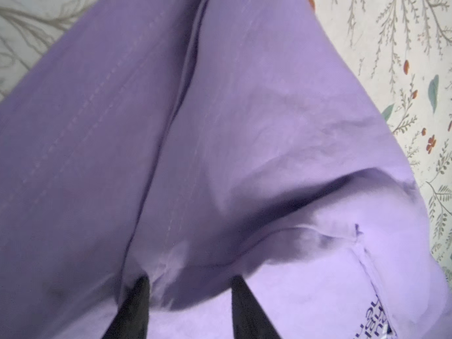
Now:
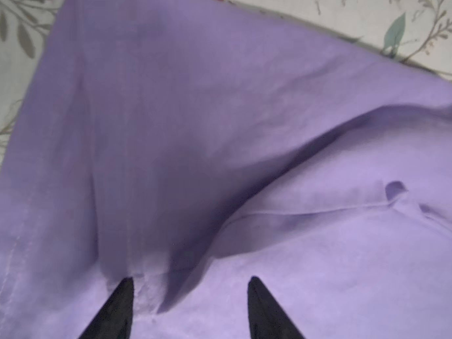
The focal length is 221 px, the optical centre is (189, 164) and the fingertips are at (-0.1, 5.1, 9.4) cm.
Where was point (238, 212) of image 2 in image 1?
[280, 221]
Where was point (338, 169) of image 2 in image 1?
[345, 204]
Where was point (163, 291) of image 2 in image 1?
[178, 287]
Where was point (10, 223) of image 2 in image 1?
[20, 158]
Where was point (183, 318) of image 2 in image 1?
[179, 317]
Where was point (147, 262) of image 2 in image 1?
[173, 252]
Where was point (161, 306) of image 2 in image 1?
[174, 303]
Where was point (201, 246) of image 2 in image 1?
[227, 243]
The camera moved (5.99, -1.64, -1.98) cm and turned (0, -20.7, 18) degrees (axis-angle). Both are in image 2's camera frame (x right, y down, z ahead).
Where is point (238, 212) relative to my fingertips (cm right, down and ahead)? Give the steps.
In image 1: (280, 221)
Lens distortion: small
Corrected for the turn = (280, 221) rotated by (0, 20.7, -18) degrees = (414, 183)
Parallax in x = 414 - 238 = 176 px
Pixels from centre = 414 - 189 = 225 px
Depth = (focal length × move right - pixels from centre × move ahead) / parallax = (221 × 5.99 - 225 × (-1.98)) / 176 = (1323.79 - (-445.5)) / 176 = 1769.29 / 176 = 10.1 cm
Right of the camera ≈ 2.2 cm
Down from the camera ≈ 2.0 cm
From the fingertips = (right, down, depth) - fingertips = (2.2, 2.0, 10.1) - (-0.1, 5.1, 9.4) = (2.3, -3.1, 0.7) cm
Is that point where the fingertips would close? no
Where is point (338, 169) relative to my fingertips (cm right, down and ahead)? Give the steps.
In image 1: (345, 204)
Lens distortion: small
Corrected for the turn = (345, 204) rotated by (0, 20.7, -18) degrees = (523, 133)
Parallax in x = 523 - 338 = 185 px
Pixels from centre = 523 - 189 = 334 px
Depth = (focal length × move right - pixels from centre × move ahead) / parallax = (221 × 5.99 - 334 × (-1.98)) / 185 = (1323.79 - (-661.32)) / 185 = 1985.11 / 185 = 10.7 cm
Right of the camera = (x - centre x) × depth / focal length = (338 - 189) × 10.7 / 221 = 7.2 cm
Down from the camera = (y - centre y) × depth / focal length = (169 - 164) × 10.7 / 221 = 0.2 cm
From the fingertips = (right, down, depth) - fingertips = (7.2, 0.2, 10.7) - (-0.1, 5.1, 9.4) = (7.3, -4.9, 1.3) cm
Is that point where the fingertips would close? no
